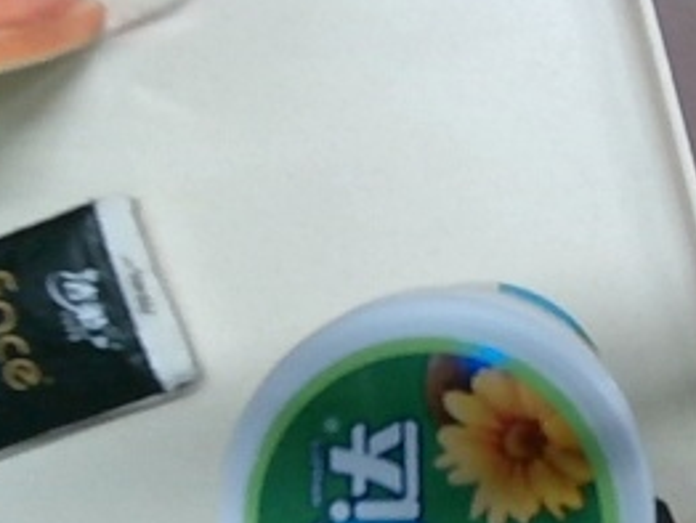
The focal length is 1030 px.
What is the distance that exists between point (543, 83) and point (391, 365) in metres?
0.166

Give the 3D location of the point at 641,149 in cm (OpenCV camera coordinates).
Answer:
(7.9, -3.0, 26.8)

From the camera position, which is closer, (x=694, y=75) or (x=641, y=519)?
(x=641, y=519)

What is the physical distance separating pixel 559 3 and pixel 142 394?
0.151 meters

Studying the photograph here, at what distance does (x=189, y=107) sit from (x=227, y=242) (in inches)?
1.54

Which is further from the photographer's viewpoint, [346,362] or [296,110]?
[296,110]

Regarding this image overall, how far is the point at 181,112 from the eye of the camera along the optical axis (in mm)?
295

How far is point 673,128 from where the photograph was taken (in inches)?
10.27

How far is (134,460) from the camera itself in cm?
31.2

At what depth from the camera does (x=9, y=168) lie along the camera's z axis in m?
0.309

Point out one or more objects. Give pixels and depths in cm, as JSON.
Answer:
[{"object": "green gum", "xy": [444, 516], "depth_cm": 12.5}, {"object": "packet", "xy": [19, 333], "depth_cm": 28.3}]

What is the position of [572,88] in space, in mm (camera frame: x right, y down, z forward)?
(61, -47, 270)

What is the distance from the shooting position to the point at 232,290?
0.299 meters

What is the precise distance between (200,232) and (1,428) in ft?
0.235

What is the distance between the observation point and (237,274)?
298 millimetres

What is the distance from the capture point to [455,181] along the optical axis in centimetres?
28.1

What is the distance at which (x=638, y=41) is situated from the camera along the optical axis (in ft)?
0.866
